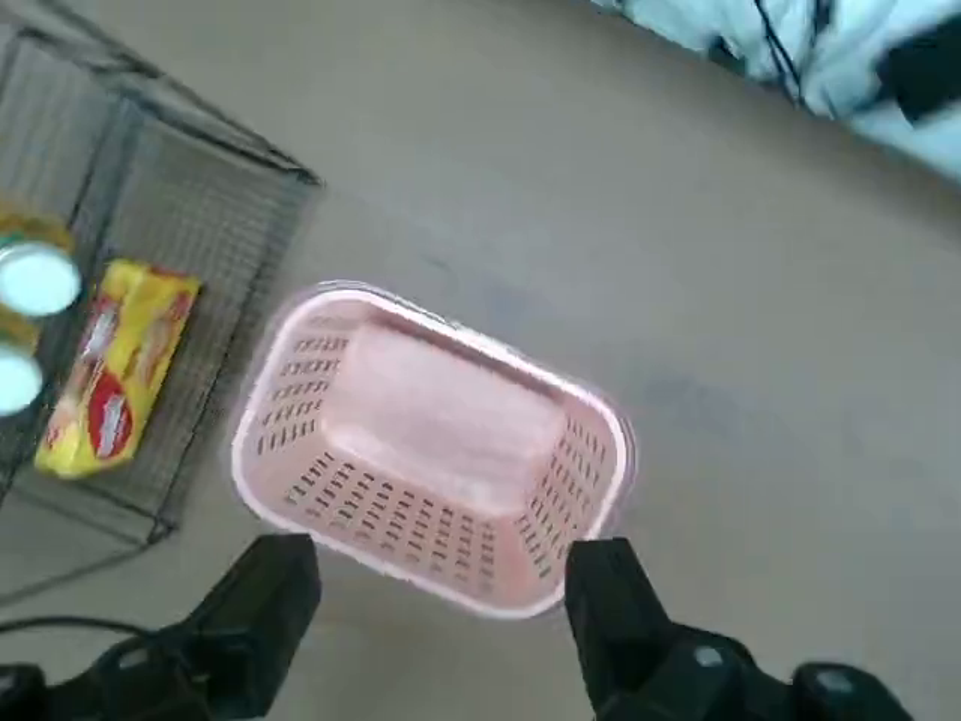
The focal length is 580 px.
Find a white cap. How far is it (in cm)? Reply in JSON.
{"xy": [38, 274], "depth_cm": 34.2}
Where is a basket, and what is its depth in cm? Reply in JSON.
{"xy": [401, 439], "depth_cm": 60.7}
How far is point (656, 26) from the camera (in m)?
0.58
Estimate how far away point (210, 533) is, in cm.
61.6
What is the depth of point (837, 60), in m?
0.57
